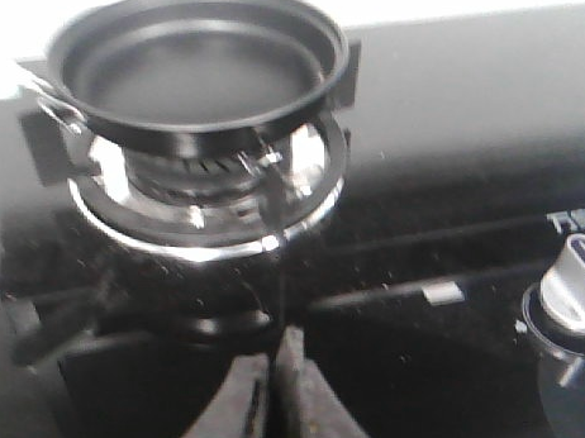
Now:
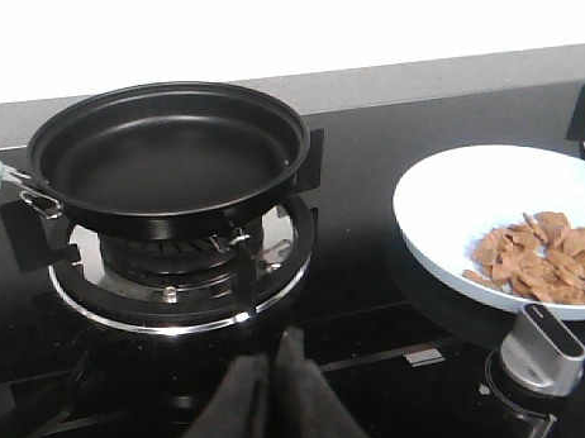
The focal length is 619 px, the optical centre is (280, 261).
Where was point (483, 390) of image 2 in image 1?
[519, 327]
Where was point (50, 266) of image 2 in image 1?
[71, 181]
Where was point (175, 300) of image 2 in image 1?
[200, 221]
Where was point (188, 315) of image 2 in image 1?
[213, 237]
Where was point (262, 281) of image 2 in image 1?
[291, 204]
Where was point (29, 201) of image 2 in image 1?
[49, 111]
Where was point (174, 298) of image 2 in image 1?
[199, 218]
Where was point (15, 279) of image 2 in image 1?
[37, 193]
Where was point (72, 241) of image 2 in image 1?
[94, 155]
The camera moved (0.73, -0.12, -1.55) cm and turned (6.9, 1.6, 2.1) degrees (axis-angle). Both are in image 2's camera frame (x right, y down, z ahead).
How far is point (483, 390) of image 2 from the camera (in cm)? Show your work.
In image 1: (519, 327)
Lens distortion: small
With the camera's turn undone = (519, 327) rotated by (-6.9, -1.6, -2.1) degrees = (507, 394)
Disparity in x = 507 - 483 = 24 px
Pixels from centre = 507 - 280 = 227 px
Depth = (focal length * move right - pixels from centre * move ahead) / disparity = (619 * 0.73 - 227 * (-1.55)) / 24 = (451.87 - (-351.85)) / 24 = 803.72 / 24 = 33.5 cm
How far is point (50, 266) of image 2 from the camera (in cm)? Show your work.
In image 1: (71, 181)
Lens distortion: small
With the camera's turn undone = (71, 181) rotated by (-6.9, -1.6, -2.1) degrees = (52, 264)
Disparity in x = 52 - 50 = 2 px, too small to triangulate
Estimated depth: about 40.1 cm
